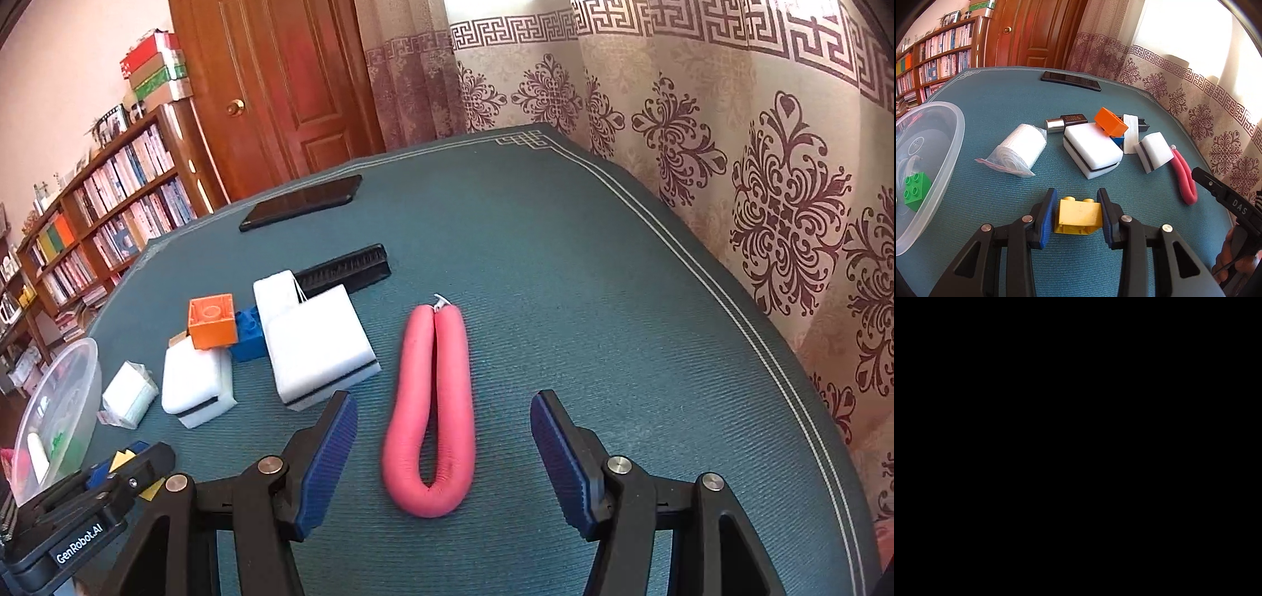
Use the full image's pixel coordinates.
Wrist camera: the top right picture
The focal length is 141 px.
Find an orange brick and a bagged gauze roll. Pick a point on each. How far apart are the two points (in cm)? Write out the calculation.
Orange brick: pixel (1111, 122), depth ≈ 15.0 cm
Bagged gauze roll: pixel (1021, 149), depth ≈ 11.2 cm
Gap in the image plane ≈ 9.1 cm
Depth gap = 15.0 - 11.2 = 3.8 cm
Total distance = √(gap in the image plane² + depth gap²) = √(9.1² + 3.8²) = 9.9 cm
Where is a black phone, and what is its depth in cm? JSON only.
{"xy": [1071, 80], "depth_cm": 33.2}
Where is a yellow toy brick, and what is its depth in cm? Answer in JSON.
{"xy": [1079, 216], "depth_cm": 8.9}
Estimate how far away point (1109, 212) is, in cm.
8.3
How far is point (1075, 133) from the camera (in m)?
0.149
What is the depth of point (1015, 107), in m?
0.206
